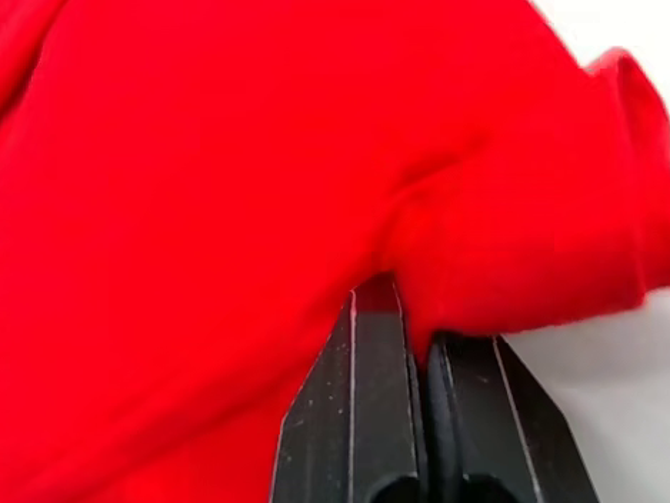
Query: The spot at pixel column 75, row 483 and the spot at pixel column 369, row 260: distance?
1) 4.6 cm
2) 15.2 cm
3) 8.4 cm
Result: 3) 8.4 cm
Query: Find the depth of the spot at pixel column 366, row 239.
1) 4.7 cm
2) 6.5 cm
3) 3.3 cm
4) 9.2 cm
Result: 4) 9.2 cm
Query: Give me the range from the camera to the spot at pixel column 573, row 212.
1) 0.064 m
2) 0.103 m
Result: 1) 0.064 m
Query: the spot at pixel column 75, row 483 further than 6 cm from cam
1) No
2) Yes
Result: 2) Yes
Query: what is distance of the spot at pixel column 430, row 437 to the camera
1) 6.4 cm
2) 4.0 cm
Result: 1) 6.4 cm
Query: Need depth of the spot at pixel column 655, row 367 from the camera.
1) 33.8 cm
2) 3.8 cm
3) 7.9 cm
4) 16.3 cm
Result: 3) 7.9 cm
